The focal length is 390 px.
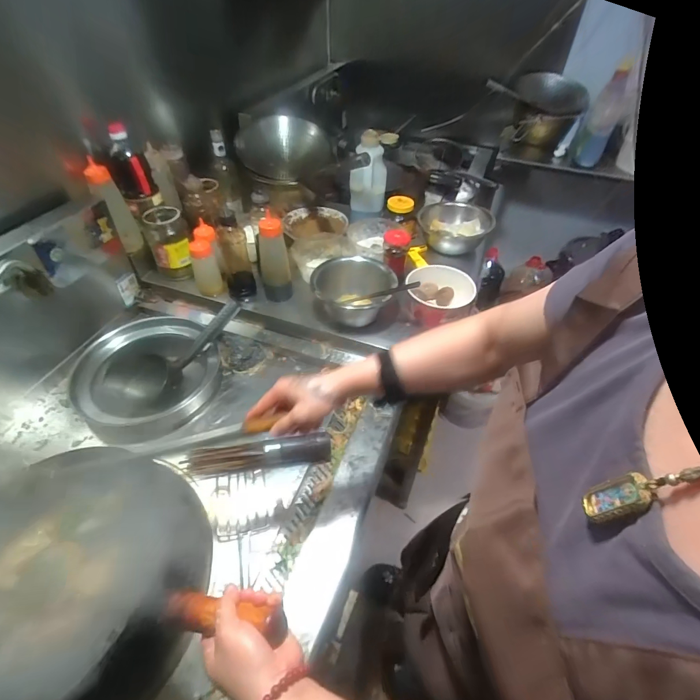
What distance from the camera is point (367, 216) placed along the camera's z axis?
1.126m

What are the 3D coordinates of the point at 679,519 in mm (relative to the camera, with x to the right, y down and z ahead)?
(157, 81, 184)

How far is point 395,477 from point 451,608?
2.828ft

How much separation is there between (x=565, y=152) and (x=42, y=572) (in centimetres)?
189.8

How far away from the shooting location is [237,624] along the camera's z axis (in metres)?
0.362

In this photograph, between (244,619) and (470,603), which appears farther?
(244,619)

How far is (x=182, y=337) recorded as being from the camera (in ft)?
3.214

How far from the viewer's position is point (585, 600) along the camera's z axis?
0.211 metres

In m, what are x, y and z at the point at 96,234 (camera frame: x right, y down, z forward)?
(-0.575, -0.262, 0.875)

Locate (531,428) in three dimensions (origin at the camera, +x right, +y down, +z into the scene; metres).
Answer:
(0.140, 0.061, 0.300)

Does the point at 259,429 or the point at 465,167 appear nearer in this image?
the point at 259,429

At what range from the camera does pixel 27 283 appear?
74.5cm

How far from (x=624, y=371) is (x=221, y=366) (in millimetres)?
861

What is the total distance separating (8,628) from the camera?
50.3 centimetres

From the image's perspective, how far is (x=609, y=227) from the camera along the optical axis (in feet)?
6.017

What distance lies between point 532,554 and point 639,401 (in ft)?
0.390

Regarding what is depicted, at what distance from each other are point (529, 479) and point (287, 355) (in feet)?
2.443

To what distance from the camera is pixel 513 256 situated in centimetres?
187.7

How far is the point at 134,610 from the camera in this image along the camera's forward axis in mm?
574

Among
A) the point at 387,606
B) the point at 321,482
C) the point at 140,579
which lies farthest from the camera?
the point at 387,606

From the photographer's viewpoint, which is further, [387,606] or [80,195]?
[387,606]

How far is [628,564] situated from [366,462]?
555mm

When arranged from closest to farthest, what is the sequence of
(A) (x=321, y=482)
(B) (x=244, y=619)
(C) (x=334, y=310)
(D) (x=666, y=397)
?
(D) (x=666, y=397)
(B) (x=244, y=619)
(A) (x=321, y=482)
(C) (x=334, y=310)
